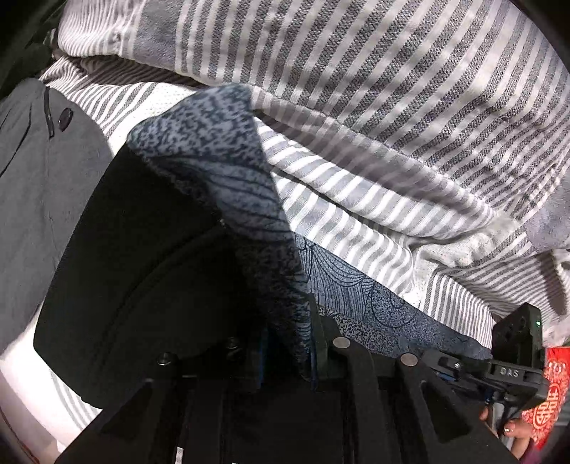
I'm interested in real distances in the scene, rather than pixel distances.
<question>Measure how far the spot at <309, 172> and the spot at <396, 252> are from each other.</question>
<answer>13.0 centimetres</answer>
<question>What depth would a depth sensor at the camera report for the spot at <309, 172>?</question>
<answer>20.1 centimetres</answer>
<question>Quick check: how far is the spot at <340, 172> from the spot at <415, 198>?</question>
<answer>8.9 centimetres</answer>
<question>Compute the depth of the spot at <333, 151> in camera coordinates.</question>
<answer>20.5 centimetres</answer>
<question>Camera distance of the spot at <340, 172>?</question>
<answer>20.8 centimetres</answer>
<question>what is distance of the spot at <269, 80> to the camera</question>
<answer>16.9 centimetres</answer>
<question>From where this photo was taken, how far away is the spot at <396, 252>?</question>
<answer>22.6 centimetres</answer>
